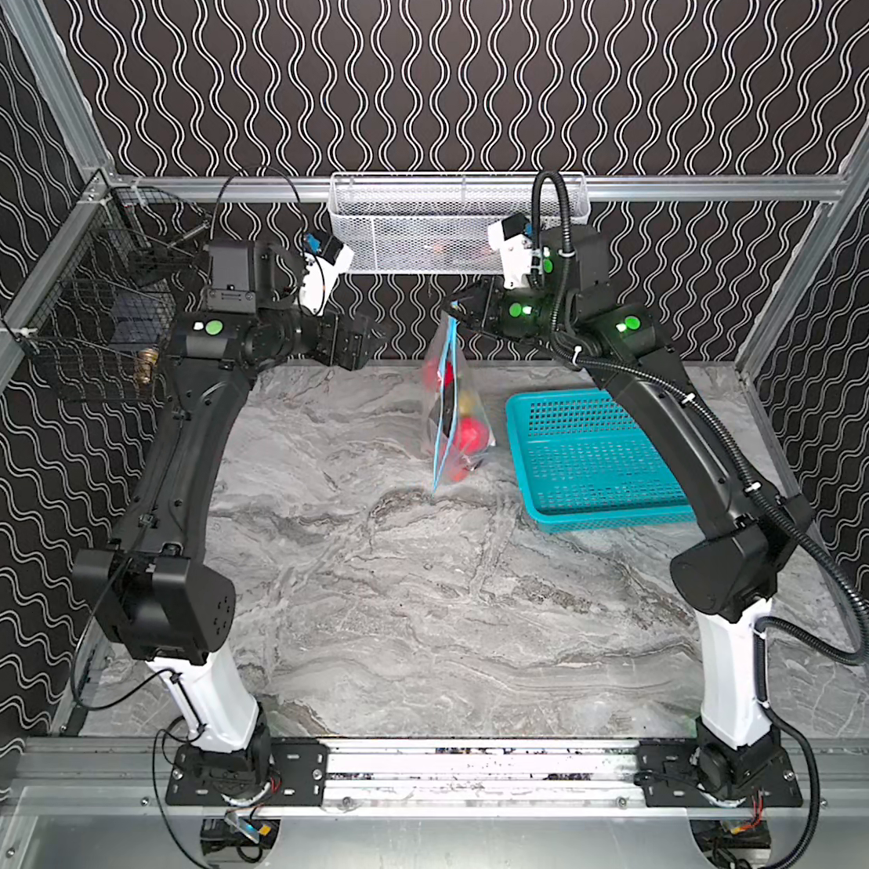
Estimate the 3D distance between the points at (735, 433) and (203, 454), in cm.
98.9
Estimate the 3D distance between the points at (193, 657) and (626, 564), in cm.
68.5
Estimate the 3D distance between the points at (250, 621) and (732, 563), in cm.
69.2
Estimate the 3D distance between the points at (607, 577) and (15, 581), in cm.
84.1
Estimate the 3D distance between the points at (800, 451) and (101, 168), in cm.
129.1
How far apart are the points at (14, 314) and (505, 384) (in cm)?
81.3
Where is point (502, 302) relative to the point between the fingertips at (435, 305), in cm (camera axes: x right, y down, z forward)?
7.8, 1.5, -8.6
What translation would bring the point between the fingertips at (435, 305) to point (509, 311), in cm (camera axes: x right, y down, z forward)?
8.5, 2.6, -9.2
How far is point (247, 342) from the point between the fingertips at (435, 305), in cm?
28.0
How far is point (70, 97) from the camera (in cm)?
82.9
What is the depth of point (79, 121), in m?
0.85
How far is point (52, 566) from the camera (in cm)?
82.9
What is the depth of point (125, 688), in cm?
83.1
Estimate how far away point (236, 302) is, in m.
0.59
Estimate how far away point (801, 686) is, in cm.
83.1
